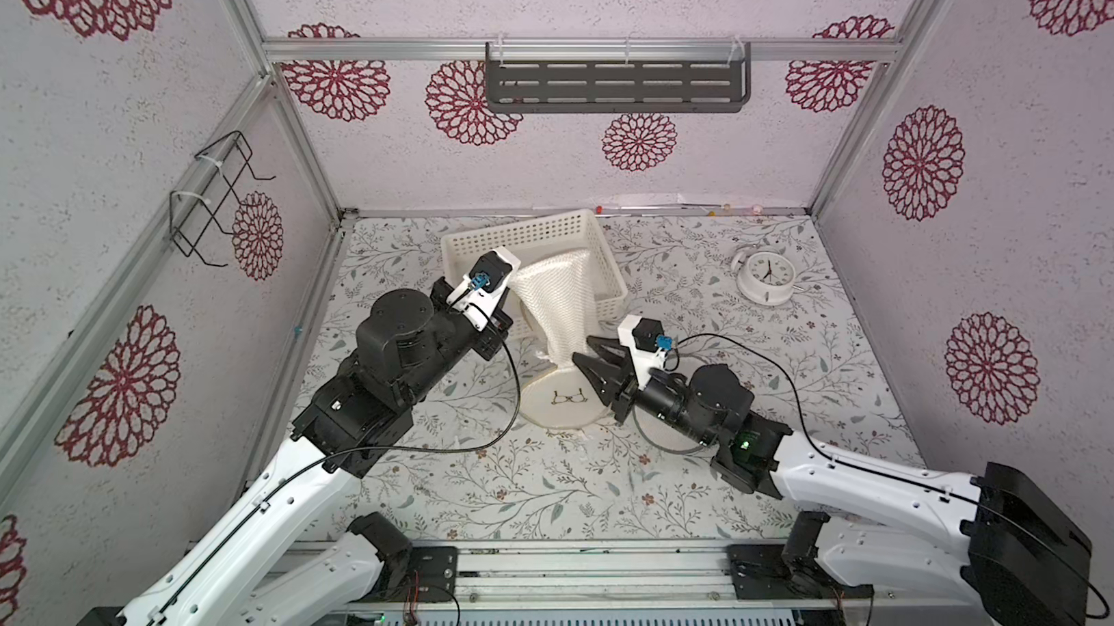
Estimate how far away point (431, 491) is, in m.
0.833
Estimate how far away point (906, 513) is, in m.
0.476
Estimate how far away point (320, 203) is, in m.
1.223
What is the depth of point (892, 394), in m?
0.953
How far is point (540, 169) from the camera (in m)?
1.200
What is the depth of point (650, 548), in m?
0.785
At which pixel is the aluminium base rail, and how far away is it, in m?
(791, 574), 0.662 m
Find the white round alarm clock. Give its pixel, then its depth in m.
(765, 278), 1.058 m
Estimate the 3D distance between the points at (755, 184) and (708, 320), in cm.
40.6
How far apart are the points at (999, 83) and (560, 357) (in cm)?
78.0
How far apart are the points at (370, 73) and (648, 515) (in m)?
0.947
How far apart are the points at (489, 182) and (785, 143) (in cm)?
68.3
